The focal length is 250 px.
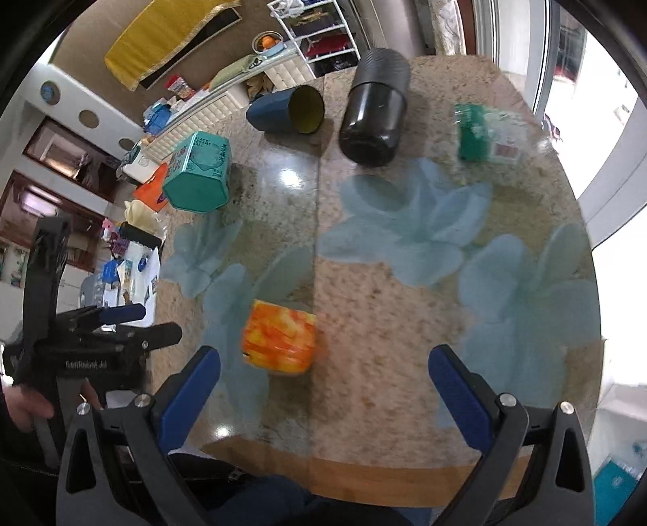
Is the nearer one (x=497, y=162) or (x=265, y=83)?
(x=497, y=162)

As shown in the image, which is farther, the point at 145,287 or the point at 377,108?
the point at 145,287

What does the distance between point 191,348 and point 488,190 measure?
1.420 feet

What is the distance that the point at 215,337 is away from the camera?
299 millimetres

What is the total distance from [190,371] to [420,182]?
268 mm

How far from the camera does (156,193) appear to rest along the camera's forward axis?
0.746 m

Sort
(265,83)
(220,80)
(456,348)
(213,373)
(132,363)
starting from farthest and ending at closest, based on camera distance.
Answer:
(265,83) > (220,80) > (456,348) > (132,363) > (213,373)

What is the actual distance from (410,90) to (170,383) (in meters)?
0.425

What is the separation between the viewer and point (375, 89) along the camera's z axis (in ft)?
0.742

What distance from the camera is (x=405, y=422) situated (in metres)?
0.188

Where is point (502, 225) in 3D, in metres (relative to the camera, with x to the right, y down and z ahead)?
(0.181, -0.041, 0.204)

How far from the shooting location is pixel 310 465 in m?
0.205

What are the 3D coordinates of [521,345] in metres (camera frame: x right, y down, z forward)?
(0.183, 0.073, 0.167)

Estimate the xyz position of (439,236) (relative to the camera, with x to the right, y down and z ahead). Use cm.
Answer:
(11.5, -2.7, 22.7)

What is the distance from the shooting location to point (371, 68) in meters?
0.233

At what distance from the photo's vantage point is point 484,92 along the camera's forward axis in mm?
248

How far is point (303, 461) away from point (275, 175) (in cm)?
36.7

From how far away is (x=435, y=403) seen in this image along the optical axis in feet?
0.604

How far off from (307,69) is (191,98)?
1036 millimetres

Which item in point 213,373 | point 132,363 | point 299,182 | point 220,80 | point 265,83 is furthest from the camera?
point 265,83

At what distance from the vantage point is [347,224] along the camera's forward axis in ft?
0.887

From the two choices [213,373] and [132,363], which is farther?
[132,363]

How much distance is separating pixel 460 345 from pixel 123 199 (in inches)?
148.31
